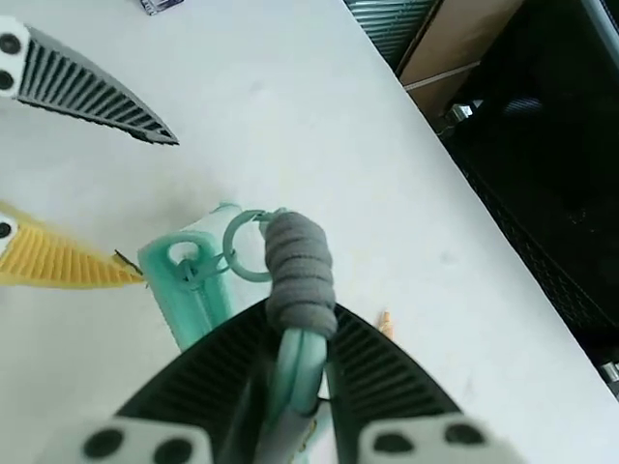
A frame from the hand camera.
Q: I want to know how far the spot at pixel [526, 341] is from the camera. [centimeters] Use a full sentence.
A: Measured from the camera, the spot at pixel [526, 341] is 48 cm away.
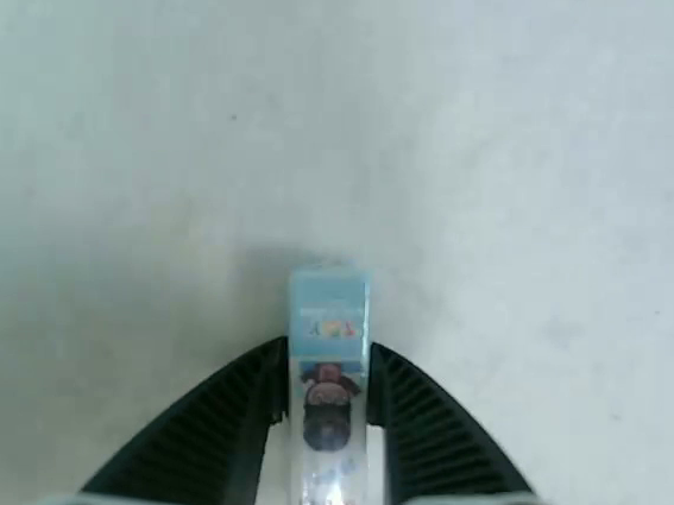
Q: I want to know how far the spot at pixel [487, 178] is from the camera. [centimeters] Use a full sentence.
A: Measured from the camera, the spot at pixel [487, 178] is 14 cm away.
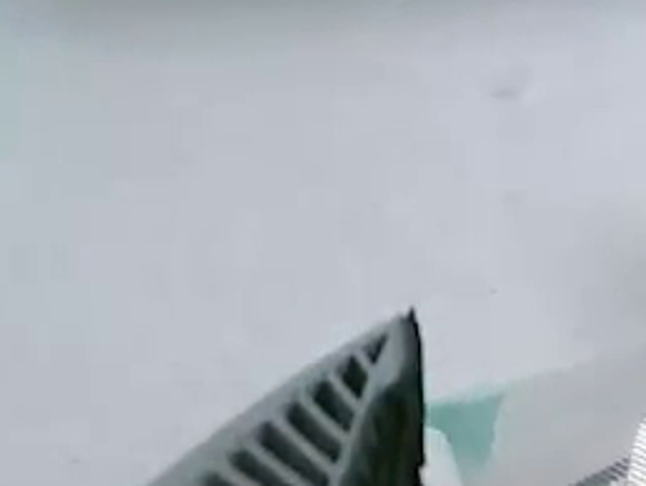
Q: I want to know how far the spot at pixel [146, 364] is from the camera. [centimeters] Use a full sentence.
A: Measured from the camera, the spot at pixel [146, 364] is 33 cm away.
